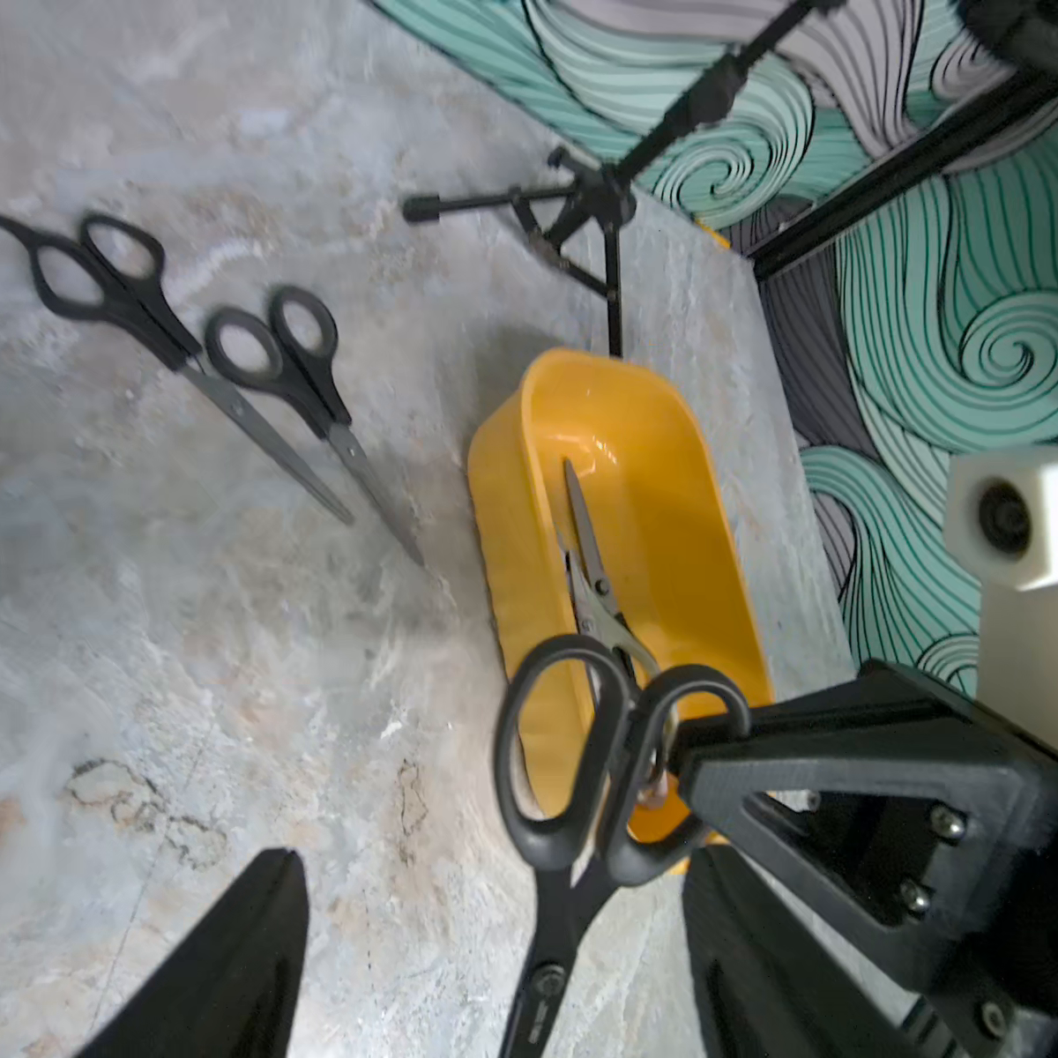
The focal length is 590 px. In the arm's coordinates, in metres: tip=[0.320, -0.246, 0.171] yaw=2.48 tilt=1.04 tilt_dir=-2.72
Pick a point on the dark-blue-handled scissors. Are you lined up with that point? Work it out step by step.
Dark-blue-handled scissors: at (134, 306)
Spot straight below the gripper: (215, 835)
Offset right in the image ≈ -0.066 m
Offset up in the image ≈ 0.182 m
Image right, in the arm's axes = (cos(yaw), sin(yaw)) = (cos(2.48), sin(2.48)) = (-0.789, 0.614)
Image up, in the arm's axes = (-sin(yaw), cos(yaw)) = (-0.614, -0.789)
Move = offset right × image right + offset up × image up = -0.066 × (-0.789, 0.614) + 0.182 × (-0.614, -0.789) = (-0.060, -0.184) m
Target = tip + move = (0.320, -0.246) + (-0.060, -0.184) = (0.260, -0.430) m
Length of the move = √((-0.060)² + (-0.184)²) = 0.194 m
Lined up (within 0.02 m)? 0.194 ≥ 0.02, so no
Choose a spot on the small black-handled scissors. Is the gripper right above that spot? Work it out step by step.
Small black-handled scissors: at (622, 740)
Spot straight below the gripper: (215, 835)
Offset right in the image ≈ 0.060 m
Offset up in the image ≈ 0.024 m
Image right, in the arm's axes = (cos(yaw), sin(yaw)) = (cos(2.48), sin(2.48)) = (-0.789, 0.614)
Image up, in the arm's axes = (-sin(yaw), cos(yaw)) = (-0.614, -0.789)
Move = offset right × image right + offset up × image up = 0.060 × (-0.789, 0.614) + 0.024 × (-0.614, -0.789) = (-0.062, 0.018) m
Target = tip + move = (0.320, -0.246) + (-0.062, 0.018) = (0.258, -0.228) m
Length of the move = √((-0.062)² + 0.018²) = 0.065 m
Lined up (within 0.02 m)? 0.065 ≥ 0.02, so no
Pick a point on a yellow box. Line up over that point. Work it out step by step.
Yellow box: at (599, 413)
Spot straight below the gripper: (215, 835)
Offset right in the image ≈ 0.180 m
Offset up in the image ≈ 0.223 m
Image right, in the arm's axes = (cos(yaw), sin(yaw)) = (cos(2.48), sin(2.48)) = (-0.789, 0.614)
Image up, in the arm's axes = (-sin(yaw), cos(yaw)) = (-0.614, -0.789)
Move = offset right × image right + offset up × image up = 0.180 × (-0.789, 0.614) + 0.223 × (-0.614, -0.789) = (-0.279, -0.065) m
Target = tip + move = (0.320, -0.246) + (-0.279, -0.065) = (0.041, -0.311) m
Length of the move = √((-0.279)² + (-0.065)²) = 0.286 m
Lined up to begin with (within 0.02 m)? 0.286 ≥ 0.02, so no
